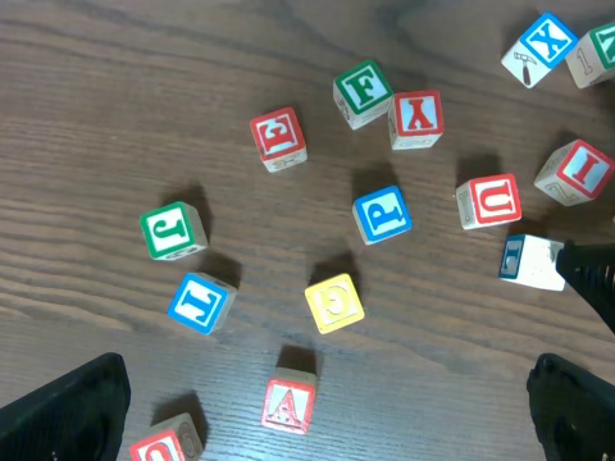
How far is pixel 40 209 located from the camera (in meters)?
0.307

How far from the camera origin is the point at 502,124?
297 millimetres

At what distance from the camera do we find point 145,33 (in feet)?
1.037

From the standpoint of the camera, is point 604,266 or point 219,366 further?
point 219,366

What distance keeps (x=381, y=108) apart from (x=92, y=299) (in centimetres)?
24.2

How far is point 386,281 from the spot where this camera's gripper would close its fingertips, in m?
0.202

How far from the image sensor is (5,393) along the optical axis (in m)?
0.295

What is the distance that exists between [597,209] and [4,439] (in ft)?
1.119

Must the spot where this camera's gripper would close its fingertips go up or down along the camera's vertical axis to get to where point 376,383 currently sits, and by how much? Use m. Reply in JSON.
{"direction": "down", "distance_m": 0.072}

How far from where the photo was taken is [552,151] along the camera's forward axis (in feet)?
0.961

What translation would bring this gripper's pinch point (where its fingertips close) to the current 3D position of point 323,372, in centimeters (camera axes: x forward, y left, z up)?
(19.1, -0.8, -6.4)

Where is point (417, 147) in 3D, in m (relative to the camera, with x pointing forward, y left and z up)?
(0.293, -0.078, 0.059)

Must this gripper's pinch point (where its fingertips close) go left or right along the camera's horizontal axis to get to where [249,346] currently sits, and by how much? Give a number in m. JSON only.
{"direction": "left", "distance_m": 0.043}

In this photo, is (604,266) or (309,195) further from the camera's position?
(309,195)

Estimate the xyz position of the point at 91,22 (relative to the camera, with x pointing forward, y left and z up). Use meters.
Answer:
(0.319, 0.163, 0.157)

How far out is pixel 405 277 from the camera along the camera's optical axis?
290mm

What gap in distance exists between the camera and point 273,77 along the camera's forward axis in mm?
308

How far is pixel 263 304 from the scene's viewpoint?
29.3cm

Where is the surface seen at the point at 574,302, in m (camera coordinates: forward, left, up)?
(0.282, -0.188, -0.051)

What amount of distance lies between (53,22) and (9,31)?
0.110ft

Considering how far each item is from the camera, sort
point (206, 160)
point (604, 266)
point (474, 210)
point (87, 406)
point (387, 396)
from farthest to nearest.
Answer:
point (206, 160)
point (387, 396)
point (474, 210)
point (604, 266)
point (87, 406)

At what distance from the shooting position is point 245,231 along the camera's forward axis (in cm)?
29.8

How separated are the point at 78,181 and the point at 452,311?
28.4 cm

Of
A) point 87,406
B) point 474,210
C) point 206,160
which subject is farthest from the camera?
point 206,160

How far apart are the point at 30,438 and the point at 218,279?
21.6 cm

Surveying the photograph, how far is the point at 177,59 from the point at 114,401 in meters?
0.280

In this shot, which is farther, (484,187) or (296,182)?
(296,182)
